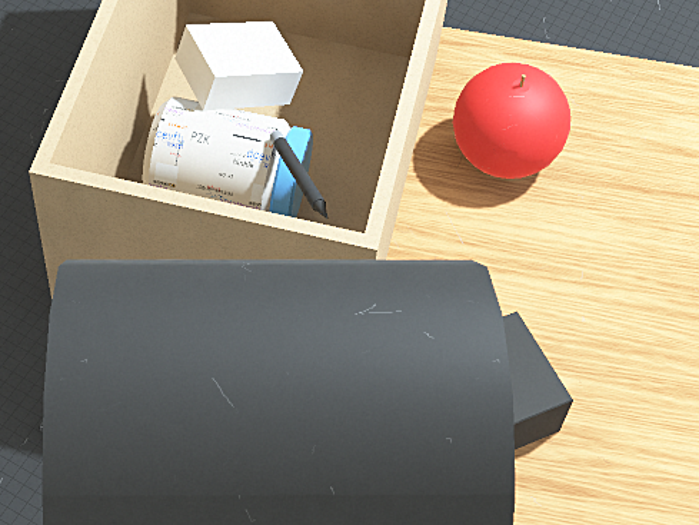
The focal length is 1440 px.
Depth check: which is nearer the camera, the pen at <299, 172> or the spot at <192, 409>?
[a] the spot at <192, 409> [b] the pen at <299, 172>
[a] the spot at <192, 409>
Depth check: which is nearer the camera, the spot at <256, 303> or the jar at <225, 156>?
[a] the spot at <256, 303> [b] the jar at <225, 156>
[a] the spot at <256, 303>
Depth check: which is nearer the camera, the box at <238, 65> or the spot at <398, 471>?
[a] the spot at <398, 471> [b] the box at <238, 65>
[a] the spot at <398, 471>
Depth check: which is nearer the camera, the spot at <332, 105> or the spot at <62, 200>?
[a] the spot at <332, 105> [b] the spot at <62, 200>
[b] the spot at <62, 200>
